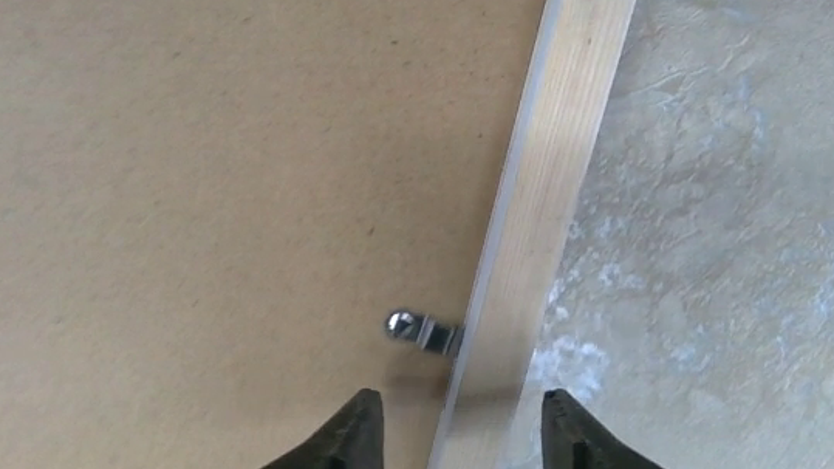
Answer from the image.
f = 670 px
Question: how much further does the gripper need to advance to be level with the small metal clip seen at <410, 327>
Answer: 2 centimetres forward.

